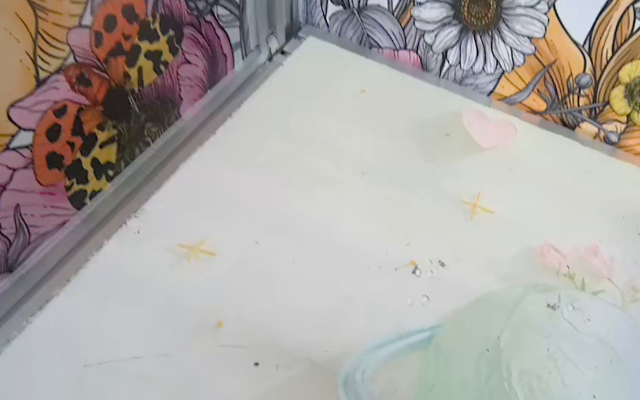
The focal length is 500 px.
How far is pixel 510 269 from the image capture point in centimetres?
33.0

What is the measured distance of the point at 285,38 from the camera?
546 mm

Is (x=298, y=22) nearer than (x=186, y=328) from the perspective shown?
No

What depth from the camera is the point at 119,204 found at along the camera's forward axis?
38.9 centimetres

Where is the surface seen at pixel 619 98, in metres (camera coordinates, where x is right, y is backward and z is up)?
(0.278, -0.426, 0.091)

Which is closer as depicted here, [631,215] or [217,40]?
[631,215]

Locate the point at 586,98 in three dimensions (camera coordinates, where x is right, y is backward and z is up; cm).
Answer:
(25.3, -44.3, 9.3)

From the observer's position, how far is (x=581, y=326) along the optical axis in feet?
0.98

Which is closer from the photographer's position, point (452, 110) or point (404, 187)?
point (404, 187)

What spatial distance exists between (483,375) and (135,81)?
0.32m

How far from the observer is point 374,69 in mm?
481

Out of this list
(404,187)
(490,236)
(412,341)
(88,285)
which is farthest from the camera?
(404,187)

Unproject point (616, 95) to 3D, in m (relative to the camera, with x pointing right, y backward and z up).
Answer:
(0.274, -0.425, 0.093)

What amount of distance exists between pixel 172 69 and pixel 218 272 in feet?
0.66

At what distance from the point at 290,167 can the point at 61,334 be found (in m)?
0.17

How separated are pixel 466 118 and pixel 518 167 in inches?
2.68

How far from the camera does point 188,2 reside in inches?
17.85

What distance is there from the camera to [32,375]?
285 millimetres

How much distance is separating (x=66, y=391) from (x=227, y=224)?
12.4cm

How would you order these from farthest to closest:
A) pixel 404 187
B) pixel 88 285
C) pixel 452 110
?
pixel 452 110 > pixel 404 187 > pixel 88 285

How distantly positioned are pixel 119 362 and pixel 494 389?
0.673ft

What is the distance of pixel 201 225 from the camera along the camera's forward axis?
35.2 cm

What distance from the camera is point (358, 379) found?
0.917ft
